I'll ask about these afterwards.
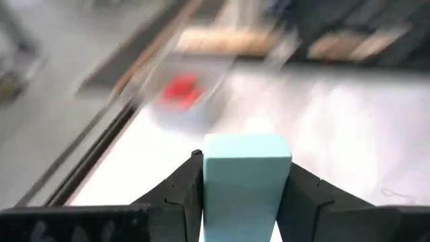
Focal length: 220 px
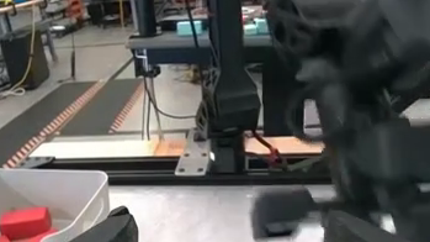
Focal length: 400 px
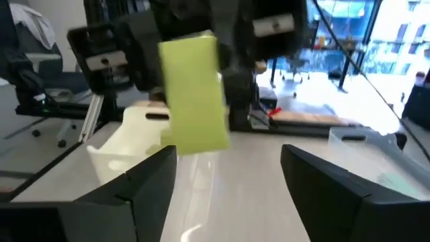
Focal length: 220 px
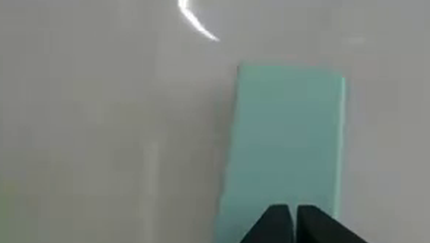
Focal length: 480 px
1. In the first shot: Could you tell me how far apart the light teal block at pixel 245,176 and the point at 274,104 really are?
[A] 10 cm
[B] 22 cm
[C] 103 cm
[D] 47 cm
D
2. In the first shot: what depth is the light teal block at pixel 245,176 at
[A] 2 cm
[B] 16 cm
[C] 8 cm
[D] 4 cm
C
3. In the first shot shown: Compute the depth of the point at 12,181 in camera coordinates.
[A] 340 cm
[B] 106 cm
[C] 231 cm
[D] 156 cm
D
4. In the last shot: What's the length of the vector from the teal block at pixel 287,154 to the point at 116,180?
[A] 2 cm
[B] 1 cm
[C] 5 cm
C
